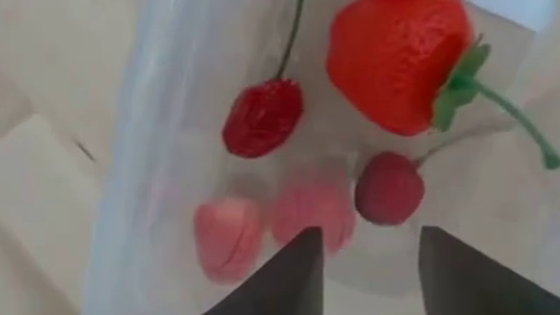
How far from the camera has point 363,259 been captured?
0.566 feet

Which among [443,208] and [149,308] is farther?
[149,308]

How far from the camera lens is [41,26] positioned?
0.160 meters

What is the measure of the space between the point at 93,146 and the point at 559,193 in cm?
16.9

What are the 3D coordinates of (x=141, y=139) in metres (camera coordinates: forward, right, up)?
(0.169, -0.048, 0.006)

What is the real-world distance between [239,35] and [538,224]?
127mm

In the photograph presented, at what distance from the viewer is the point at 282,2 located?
14.8cm

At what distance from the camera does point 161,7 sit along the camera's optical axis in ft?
0.505

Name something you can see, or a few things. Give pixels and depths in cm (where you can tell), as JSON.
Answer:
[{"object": "round dark red berry", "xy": [389, 189], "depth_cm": 14.7}, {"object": "stem", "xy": [294, 23], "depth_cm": 14.9}, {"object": "green stalk", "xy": [519, 124]}, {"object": "small clear rectangular plastic tub", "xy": [352, 118]}]

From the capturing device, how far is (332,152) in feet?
0.529

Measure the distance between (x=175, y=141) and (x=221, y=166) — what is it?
18mm

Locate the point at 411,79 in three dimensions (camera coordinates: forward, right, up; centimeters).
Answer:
(11.8, 3.5, 2.1)

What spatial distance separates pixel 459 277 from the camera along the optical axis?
7.7 centimetres

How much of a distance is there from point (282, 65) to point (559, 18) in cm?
9.2

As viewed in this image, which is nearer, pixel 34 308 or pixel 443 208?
pixel 443 208

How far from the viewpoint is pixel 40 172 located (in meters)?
0.177

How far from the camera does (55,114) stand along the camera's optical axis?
169 millimetres
